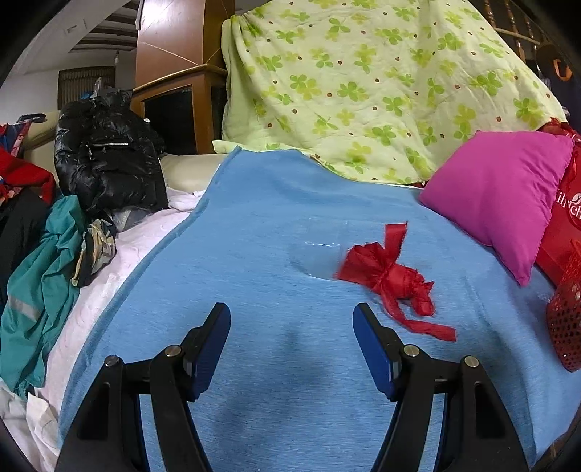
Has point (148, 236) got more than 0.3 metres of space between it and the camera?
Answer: Yes.
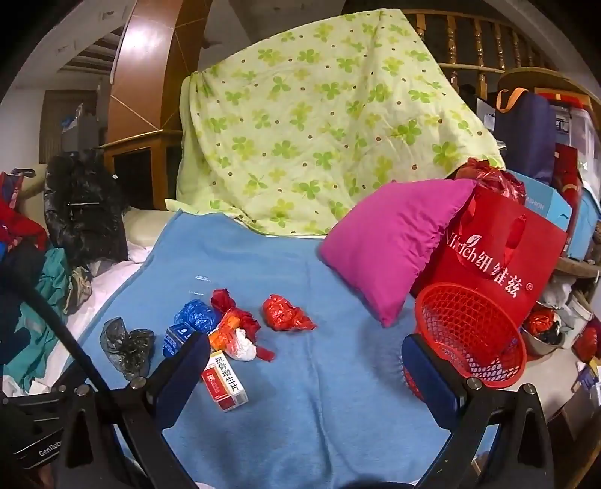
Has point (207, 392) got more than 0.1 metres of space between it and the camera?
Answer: Yes.
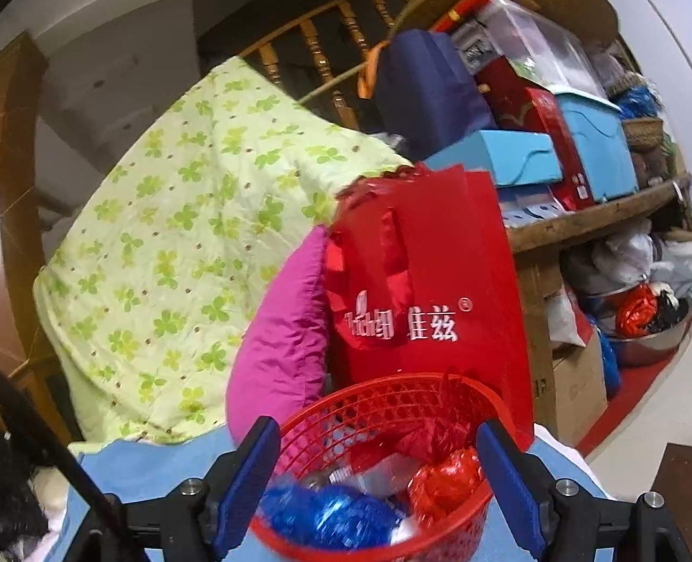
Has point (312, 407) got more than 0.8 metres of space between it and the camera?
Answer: No.
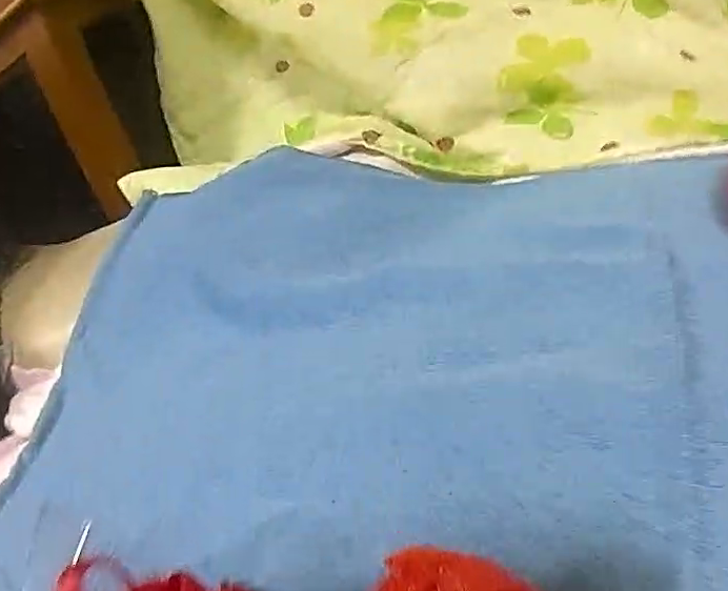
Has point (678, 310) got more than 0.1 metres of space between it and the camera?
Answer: Yes.
